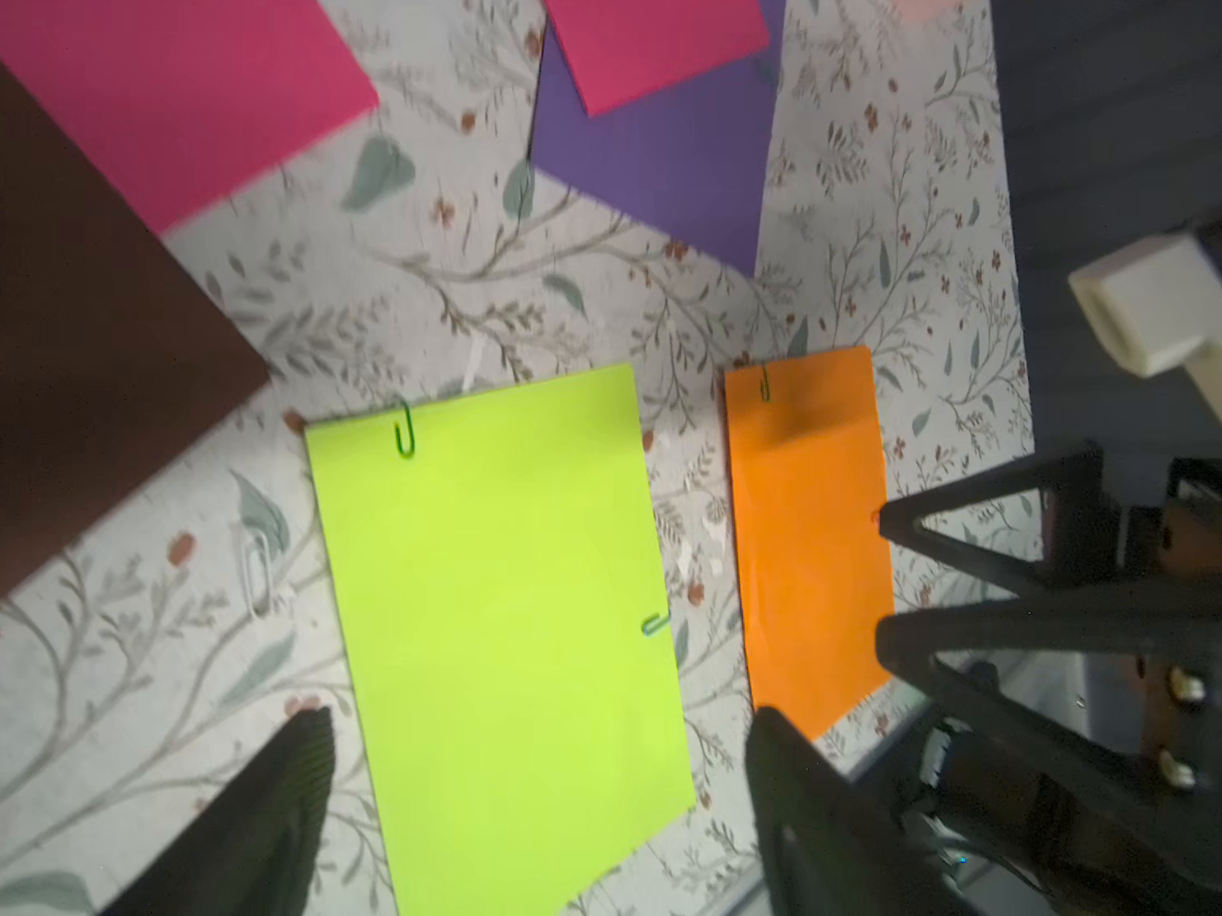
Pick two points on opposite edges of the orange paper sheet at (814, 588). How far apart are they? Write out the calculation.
True size ≈ 21.1 cm
Endpoints: (800, 358), (824, 730)
Apparent size = √((824 - 800)² + (730 - 358)²) = 373 px
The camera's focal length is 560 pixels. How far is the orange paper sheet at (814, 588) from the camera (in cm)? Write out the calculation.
Distance = focal length · true size / apparent size = 560 · 21.1 / 373 = 31.7 cm
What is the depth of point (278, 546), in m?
0.186
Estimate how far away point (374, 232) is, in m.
0.204
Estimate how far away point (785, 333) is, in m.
0.324
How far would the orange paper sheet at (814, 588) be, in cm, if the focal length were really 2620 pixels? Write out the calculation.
Distance = focal length · true size / apparent size = 2620 · 21.1 / 373 = 148.2 cm
